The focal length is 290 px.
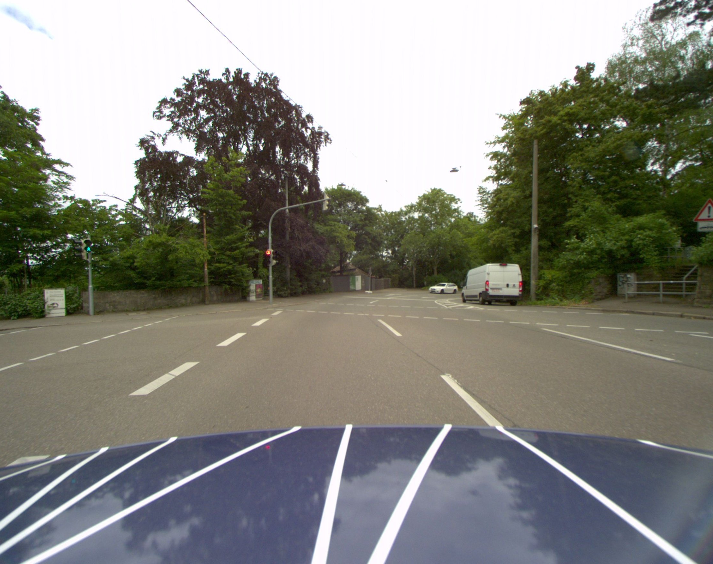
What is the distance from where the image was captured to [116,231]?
47.6 ft

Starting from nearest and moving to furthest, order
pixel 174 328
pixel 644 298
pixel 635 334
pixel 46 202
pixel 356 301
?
pixel 635 334 < pixel 174 328 < pixel 46 202 < pixel 644 298 < pixel 356 301

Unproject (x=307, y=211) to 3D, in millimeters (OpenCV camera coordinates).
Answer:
(-4728, -6693, 27754)

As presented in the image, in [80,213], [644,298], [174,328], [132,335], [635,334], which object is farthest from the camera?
[644,298]

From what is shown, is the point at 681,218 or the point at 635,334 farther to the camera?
the point at 681,218

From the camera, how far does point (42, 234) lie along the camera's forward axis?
11608 millimetres

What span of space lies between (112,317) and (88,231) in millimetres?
4004

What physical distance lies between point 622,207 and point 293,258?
21.7m

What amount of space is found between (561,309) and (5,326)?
23.7 m

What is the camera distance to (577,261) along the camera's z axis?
14836mm

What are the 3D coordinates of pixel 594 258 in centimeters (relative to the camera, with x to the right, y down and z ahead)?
(1157, -113, 1456)

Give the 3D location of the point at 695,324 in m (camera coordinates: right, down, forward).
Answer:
(10.54, 1.32, 9.39)

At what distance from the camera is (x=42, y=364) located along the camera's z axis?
6033 mm

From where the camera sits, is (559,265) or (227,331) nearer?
(227,331)

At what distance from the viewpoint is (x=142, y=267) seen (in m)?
13.2

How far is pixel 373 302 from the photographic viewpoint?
2080cm

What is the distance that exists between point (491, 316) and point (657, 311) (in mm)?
6105

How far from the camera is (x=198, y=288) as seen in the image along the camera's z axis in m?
16.2

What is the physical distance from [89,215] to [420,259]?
44.9 meters

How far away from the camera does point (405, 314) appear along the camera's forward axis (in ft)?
43.1

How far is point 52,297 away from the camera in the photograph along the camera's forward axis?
11.8 m

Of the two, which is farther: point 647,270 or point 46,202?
point 647,270

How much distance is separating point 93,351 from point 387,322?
8531mm
